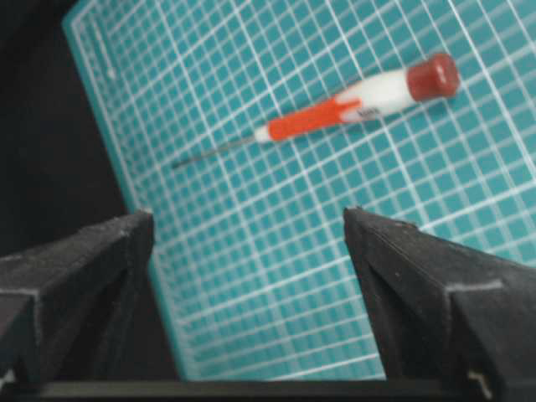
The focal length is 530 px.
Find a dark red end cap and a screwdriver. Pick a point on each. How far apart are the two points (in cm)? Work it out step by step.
Dark red end cap: pixel (434, 79), depth ≈ 21.9 cm
Screwdriver: pixel (383, 94), depth ≈ 23.9 cm
Gap in the image plane ≈ 1.6 cm
Depth gap = 23.9 - 21.9 = 2.0 cm
Total distance = √(gap in the image plane² + depth gap²) = √(1.6² + 2.0²) = 2.6 cm
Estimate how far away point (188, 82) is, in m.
0.324
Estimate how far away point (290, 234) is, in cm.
28.8
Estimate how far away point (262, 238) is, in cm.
30.0
